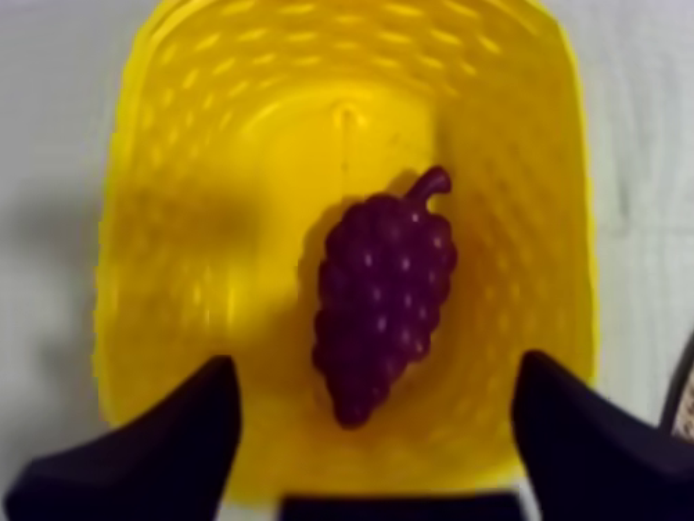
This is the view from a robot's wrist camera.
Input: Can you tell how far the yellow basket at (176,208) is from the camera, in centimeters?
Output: about 25.4 centimeters
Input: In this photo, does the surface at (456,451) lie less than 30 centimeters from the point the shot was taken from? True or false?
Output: true
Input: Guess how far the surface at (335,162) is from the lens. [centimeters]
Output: about 31.1 centimeters
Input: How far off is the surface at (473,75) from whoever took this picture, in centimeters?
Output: about 26.8 centimeters
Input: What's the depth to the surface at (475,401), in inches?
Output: about 9.5 inches
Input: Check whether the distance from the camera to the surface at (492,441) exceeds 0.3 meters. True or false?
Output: false
